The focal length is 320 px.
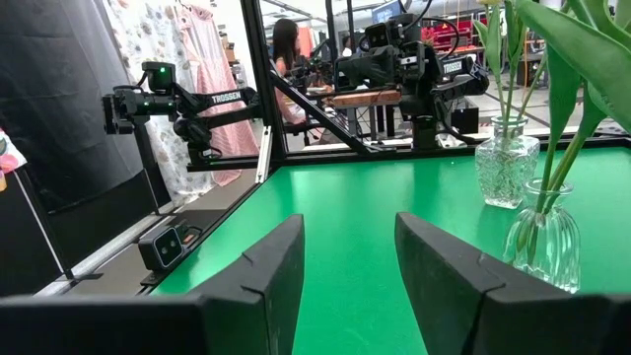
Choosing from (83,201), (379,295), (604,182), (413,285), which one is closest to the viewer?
(413,285)

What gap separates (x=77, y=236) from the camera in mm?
2538

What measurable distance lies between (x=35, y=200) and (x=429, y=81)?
2710 mm

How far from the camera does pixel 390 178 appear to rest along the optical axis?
2.148 ft

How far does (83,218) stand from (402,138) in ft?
9.201

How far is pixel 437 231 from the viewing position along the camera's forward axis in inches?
3.42

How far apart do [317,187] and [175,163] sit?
9.042ft

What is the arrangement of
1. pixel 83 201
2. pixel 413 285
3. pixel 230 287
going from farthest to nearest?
pixel 83 201
pixel 413 285
pixel 230 287

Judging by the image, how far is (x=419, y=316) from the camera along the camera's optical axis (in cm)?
8.7

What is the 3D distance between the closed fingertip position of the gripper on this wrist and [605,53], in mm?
133

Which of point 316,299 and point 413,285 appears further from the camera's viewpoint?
point 316,299

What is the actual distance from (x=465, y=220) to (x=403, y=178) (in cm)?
20.3

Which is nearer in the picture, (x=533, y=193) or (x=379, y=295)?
(x=533, y=193)

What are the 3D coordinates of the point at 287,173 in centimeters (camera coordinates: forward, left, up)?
(79.0, 6.7, 0.8)

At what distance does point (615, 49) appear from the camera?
131mm

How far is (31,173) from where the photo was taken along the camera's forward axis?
86.98 inches

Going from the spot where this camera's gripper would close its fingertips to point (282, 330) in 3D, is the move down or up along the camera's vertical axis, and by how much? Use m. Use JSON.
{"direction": "down", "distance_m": 0.019}

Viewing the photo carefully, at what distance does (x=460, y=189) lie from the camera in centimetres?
55.4

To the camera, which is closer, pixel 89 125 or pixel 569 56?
pixel 569 56

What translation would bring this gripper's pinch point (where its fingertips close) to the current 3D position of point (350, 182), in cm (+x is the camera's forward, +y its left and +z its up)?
(56.2, -6.4, 0.4)

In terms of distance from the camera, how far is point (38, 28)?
222.3cm

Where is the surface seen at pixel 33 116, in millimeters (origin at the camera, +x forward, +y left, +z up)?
(2213, 1963, 412)

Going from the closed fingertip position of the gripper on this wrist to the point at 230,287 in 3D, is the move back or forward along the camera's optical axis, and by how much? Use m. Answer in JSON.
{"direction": "back", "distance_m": 0.049}

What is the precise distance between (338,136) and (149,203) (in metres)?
3.112

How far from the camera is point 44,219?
2.276 m

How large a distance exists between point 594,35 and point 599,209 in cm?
41.1

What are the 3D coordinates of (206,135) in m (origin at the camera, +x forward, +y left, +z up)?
(0.912, 0.308, 0.115)
